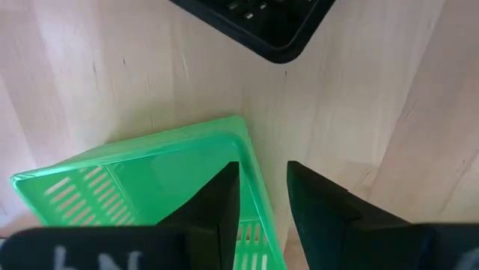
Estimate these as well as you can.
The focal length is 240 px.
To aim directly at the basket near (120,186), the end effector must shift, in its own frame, down.
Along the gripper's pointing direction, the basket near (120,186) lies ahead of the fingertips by 2.9 inches.
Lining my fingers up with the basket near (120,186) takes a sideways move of 4.2 inches to the left.
